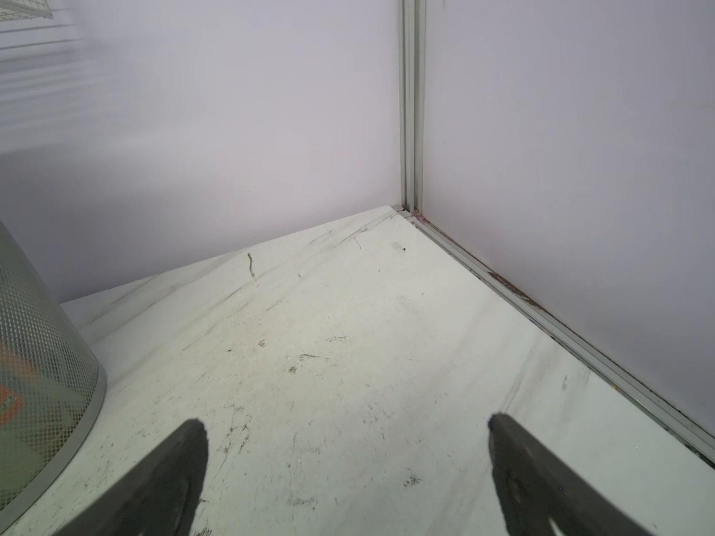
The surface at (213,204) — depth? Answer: Somewhere near 48.3 cm.
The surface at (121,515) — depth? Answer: Somewhere near 6.0 cm.
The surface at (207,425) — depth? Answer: Somewhere near 27.6 cm.
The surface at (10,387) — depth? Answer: Somewhere near 20.5 cm.
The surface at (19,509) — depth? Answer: Somewhere near 22.0 cm.
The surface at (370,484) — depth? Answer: Somewhere near 23.1 cm.
